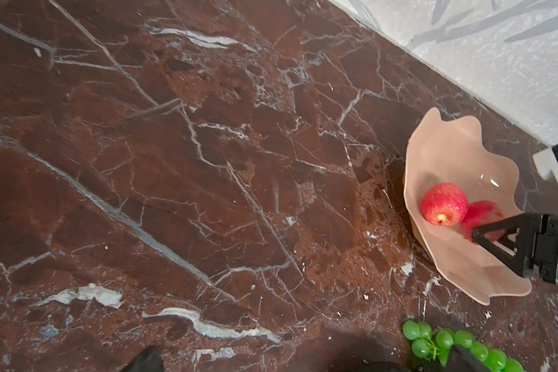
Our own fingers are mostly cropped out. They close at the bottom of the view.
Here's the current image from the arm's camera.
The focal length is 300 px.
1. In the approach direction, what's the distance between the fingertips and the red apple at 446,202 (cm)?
28.3 centimetres
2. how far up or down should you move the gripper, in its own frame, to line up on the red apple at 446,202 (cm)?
down 10.0 centimetres
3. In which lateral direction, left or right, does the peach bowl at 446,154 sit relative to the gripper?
right
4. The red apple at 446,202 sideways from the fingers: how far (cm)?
right 18.7 centimetres
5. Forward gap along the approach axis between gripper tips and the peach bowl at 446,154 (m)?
0.371 metres
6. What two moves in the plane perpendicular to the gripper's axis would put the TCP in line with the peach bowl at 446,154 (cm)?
right 21.9 centimetres, then down 7.0 centimetres
